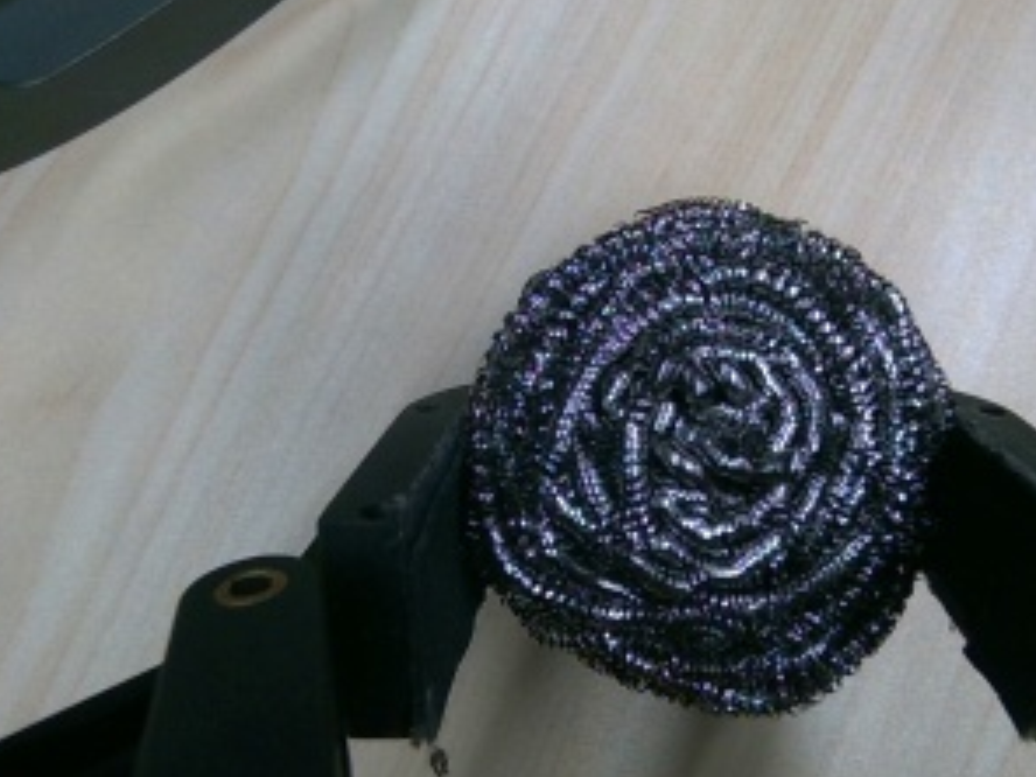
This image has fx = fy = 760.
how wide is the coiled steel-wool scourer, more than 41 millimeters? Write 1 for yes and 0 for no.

1

